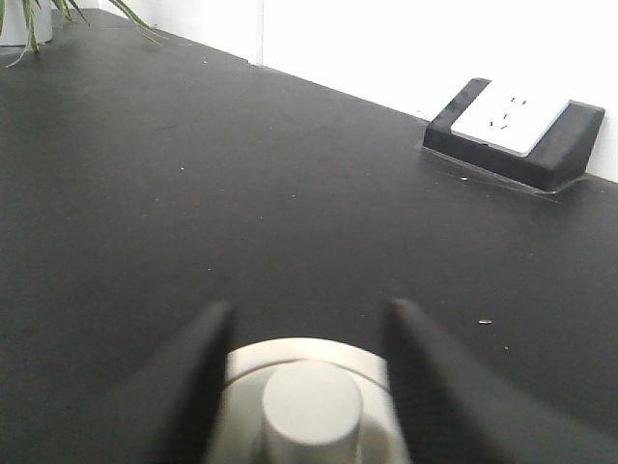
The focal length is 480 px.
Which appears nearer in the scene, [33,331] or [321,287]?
[33,331]

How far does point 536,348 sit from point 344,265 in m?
0.12

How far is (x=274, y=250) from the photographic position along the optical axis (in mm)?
338

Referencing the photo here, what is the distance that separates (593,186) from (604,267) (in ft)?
0.52

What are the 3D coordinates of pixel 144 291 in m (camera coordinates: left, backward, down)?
(0.100, -0.289, 0.046)

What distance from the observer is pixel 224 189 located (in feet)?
1.37

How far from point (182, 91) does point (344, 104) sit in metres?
0.23

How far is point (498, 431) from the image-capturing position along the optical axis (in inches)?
3.71

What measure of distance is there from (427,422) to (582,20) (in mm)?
511

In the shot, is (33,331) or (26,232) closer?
(33,331)

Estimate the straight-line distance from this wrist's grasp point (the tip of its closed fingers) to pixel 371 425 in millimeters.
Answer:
29

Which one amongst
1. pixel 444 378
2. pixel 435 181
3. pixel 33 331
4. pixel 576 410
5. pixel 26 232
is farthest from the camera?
pixel 435 181

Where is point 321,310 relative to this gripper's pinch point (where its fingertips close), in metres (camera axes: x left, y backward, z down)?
(-0.007, -0.164, 0.027)

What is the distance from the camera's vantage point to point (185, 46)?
0.95 metres

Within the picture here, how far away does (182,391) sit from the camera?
77 mm

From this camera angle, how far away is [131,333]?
0.26m

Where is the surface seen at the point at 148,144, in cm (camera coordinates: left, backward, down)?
(16.8, -49.6, -7.4)

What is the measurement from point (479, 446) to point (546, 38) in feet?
1.67

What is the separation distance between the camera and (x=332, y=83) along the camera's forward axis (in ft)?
2.46

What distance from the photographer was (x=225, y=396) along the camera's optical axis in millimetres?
129

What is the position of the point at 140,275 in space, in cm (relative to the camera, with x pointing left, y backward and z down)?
(10.7, -30.2, 3.8)

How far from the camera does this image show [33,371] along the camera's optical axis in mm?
230

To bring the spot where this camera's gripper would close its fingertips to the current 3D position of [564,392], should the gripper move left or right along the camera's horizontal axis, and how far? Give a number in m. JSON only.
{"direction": "right", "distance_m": 0.129}

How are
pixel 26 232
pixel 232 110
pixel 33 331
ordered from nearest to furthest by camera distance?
pixel 33 331, pixel 26 232, pixel 232 110

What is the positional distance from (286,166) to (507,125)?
9.05 inches

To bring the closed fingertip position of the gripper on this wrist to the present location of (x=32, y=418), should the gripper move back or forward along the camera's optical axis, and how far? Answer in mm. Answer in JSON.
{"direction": "forward", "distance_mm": 87}

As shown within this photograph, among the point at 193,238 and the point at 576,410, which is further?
the point at 193,238
